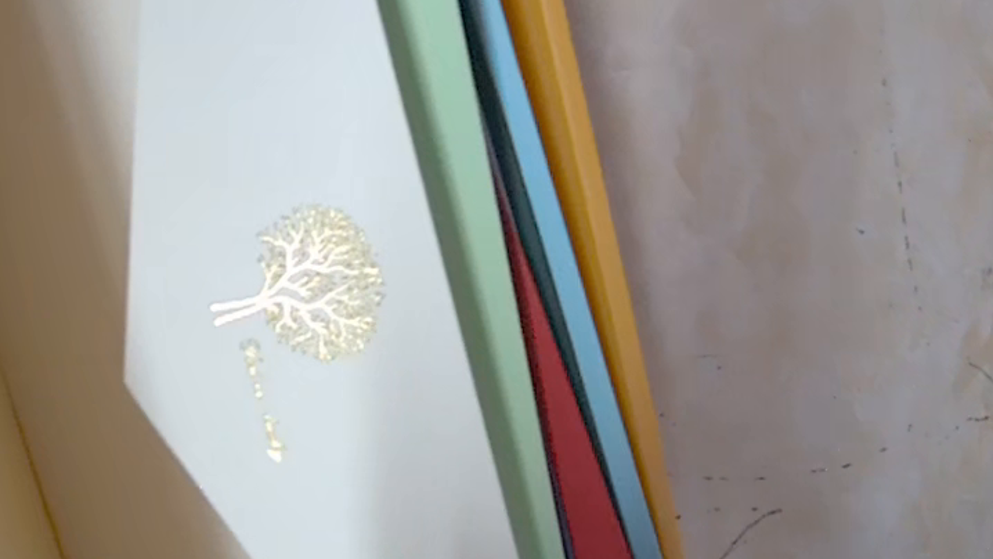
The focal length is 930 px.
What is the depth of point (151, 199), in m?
0.156
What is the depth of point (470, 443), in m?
0.156
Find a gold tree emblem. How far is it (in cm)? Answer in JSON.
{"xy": [324, 278], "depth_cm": 15.4}
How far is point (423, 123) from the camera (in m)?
0.157
